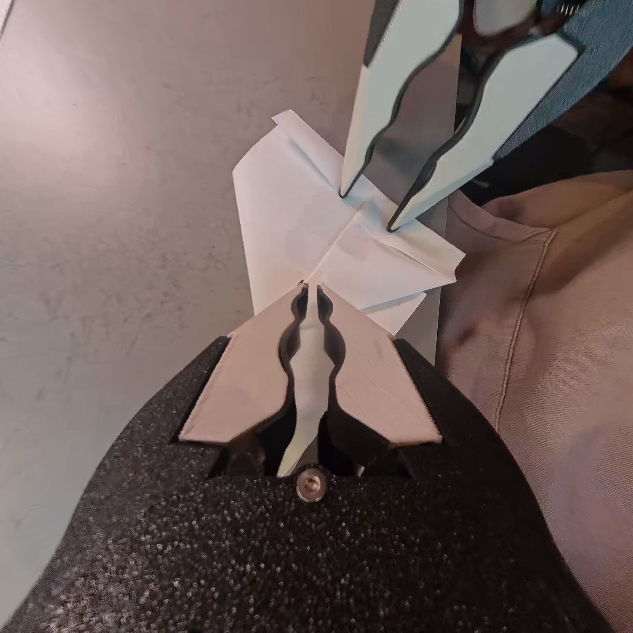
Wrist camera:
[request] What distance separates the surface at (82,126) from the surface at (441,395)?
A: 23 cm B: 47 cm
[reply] A
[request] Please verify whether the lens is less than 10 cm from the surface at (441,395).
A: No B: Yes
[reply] B
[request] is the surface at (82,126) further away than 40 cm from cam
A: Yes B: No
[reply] B
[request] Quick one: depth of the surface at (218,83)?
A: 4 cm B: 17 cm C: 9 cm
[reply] B
